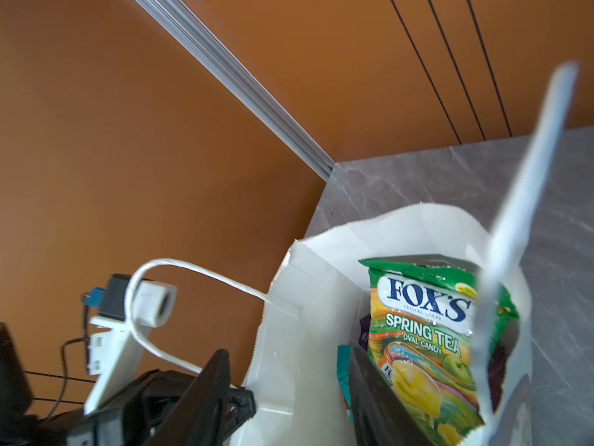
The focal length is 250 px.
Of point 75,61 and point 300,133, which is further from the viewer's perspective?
point 300,133

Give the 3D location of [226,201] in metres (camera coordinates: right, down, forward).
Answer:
(-0.165, -0.048, 0.582)

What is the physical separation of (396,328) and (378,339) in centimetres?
2.3

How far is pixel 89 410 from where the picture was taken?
0.563 feet

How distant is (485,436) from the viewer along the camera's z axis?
0.383ft

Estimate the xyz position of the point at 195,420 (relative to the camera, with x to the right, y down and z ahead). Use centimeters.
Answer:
(-2.6, 4.6, 6.3)

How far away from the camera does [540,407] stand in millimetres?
282

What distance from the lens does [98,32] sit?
0.416 m

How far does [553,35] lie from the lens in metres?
0.294

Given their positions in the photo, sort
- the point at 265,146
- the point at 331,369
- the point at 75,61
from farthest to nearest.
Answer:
the point at 265,146, the point at 75,61, the point at 331,369

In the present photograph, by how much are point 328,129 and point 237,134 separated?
219 mm

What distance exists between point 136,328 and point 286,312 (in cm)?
12.8

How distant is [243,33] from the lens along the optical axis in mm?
467

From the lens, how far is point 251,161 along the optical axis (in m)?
0.611

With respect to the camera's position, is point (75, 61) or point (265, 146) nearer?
point (75, 61)

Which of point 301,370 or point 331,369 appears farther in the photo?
point 331,369

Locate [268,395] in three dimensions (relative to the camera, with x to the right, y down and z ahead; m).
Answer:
(-0.025, 0.138, 0.219)

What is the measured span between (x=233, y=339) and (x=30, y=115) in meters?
0.547

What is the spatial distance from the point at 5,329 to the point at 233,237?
42.8 centimetres

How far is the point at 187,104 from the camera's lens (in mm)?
512

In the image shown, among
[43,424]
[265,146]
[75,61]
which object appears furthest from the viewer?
[265,146]

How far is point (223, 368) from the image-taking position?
0.287 feet

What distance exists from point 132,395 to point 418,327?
240 mm
